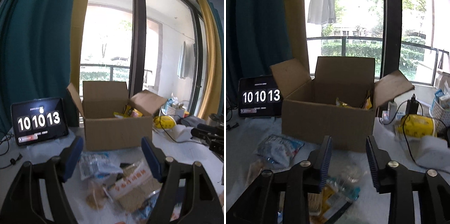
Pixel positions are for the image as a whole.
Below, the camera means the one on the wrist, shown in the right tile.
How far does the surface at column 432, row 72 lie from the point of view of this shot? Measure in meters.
Estimated at 1.687 meters.
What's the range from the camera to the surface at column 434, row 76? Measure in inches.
It's about 66.6 inches away.
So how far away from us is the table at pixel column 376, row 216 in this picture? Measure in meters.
The table at pixel column 376, row 216 sits about 0.196 meters away.
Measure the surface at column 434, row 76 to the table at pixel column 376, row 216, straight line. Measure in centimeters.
It's about 226.0 centimeters.
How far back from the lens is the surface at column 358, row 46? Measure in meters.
Somewhere near 1.756 meters.
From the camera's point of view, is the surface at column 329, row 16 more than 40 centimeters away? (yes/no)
yes
